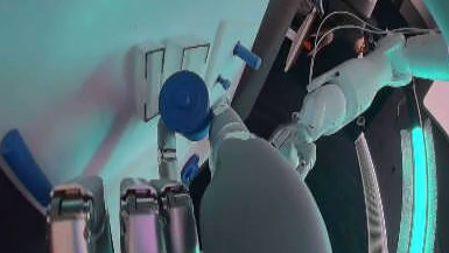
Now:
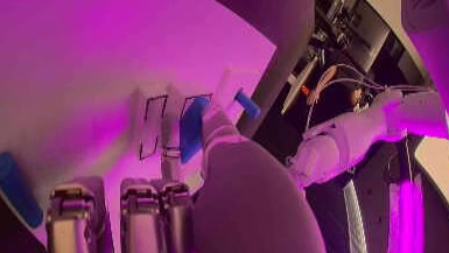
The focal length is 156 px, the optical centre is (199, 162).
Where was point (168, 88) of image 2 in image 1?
[165, 42]
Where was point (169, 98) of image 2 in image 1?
[167, 51]
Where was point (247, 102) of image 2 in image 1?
[247, 53]
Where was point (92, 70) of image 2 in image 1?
[87, 34]
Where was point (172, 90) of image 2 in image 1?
[168, 44]
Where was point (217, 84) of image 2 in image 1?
[214, 37]
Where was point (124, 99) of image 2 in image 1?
[122, 60]
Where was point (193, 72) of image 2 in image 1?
[187, 26]
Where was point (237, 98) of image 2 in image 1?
[236, 52]
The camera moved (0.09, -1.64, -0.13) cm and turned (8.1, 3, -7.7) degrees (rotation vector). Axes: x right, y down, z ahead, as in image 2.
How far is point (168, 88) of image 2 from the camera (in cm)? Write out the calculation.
Match in image 1: (165, 42)
Lens distortion: too large to triangulate
Depth by eye ≈ 12.3 cm
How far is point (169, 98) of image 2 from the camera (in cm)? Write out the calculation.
Match in image 1: (167, 51)
Lens distortion: too large to triangulate
Depth by eye ≈ 11.9 cm
